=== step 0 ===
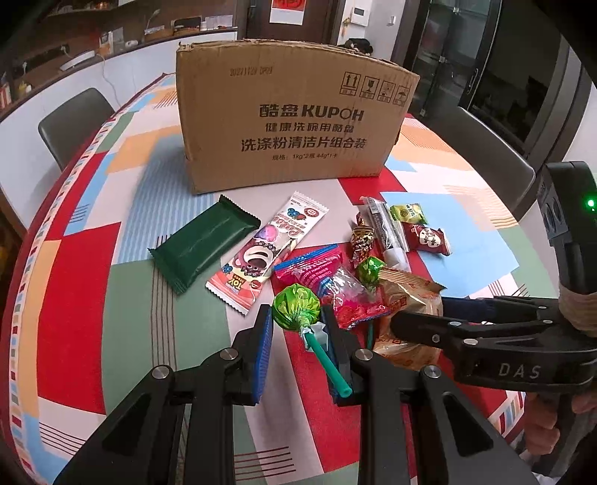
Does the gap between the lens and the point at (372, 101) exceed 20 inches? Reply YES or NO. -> NO.
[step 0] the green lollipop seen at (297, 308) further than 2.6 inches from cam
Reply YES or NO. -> YES.
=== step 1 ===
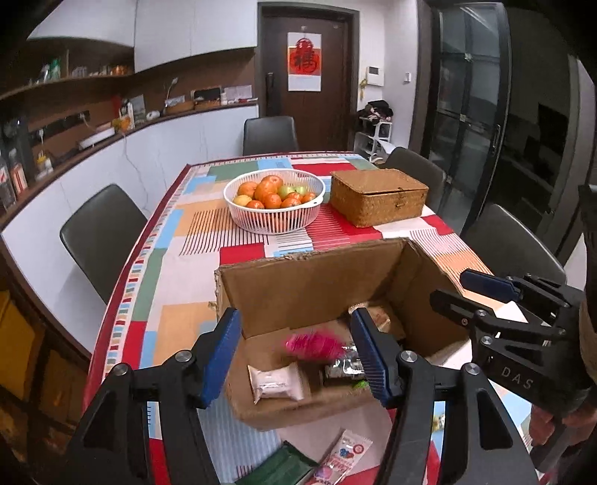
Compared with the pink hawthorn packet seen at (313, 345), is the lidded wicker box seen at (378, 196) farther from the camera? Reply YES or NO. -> YES.
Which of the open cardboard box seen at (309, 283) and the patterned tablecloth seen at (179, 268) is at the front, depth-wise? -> open cardboard box
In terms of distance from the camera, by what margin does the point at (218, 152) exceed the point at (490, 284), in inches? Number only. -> 61.7
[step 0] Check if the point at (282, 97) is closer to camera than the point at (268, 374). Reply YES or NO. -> NO.
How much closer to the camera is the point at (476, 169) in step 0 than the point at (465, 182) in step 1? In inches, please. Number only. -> 30.9
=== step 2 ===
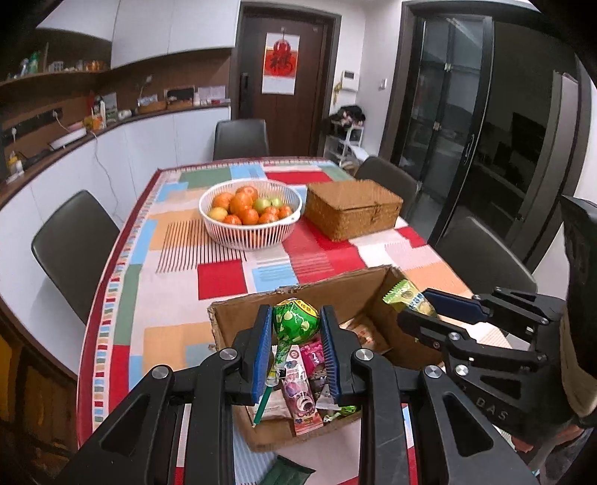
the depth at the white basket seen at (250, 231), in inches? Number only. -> 18.4
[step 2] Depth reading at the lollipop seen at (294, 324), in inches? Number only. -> 4.3
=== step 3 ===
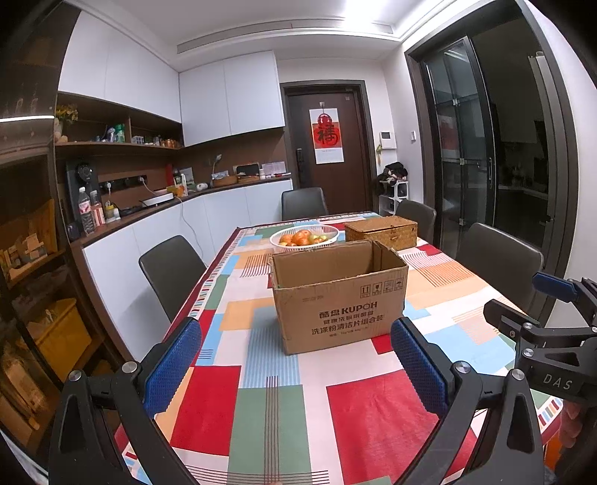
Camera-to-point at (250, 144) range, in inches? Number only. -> 86.9
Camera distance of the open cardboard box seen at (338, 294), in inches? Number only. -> 14.0
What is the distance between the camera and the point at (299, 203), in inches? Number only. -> 75.9
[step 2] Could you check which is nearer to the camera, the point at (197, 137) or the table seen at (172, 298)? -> table seen at (172, 298)
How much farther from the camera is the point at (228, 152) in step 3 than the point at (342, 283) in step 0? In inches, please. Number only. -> 81.6
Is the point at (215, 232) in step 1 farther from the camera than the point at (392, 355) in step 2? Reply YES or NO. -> YES.
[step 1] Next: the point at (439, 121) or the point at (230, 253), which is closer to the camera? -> point at (230, 253)
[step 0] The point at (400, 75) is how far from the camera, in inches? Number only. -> 6.0
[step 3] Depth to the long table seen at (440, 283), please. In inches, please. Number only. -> 21.2
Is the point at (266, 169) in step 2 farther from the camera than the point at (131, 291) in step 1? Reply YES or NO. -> YES.
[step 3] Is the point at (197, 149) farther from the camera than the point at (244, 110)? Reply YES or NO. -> YES.
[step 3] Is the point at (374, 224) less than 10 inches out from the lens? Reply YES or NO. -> NO.
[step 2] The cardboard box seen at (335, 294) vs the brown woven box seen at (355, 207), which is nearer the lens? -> cardboard box
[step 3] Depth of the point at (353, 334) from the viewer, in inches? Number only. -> 15.6
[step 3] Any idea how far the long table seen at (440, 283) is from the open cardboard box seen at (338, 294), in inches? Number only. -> 14.9
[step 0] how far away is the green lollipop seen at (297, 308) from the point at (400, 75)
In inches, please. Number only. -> 8.9
